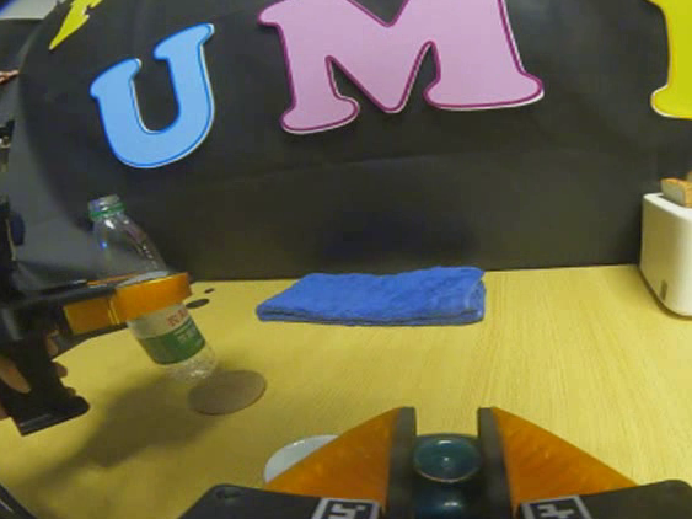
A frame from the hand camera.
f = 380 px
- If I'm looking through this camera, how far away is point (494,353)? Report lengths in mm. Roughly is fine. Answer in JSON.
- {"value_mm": 364}
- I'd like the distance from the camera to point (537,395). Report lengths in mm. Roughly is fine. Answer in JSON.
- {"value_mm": 278}
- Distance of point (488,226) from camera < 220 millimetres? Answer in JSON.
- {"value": false}
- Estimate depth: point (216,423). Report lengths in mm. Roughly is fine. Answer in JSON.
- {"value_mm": 341}
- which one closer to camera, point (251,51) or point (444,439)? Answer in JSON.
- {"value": "point (444,439)"}
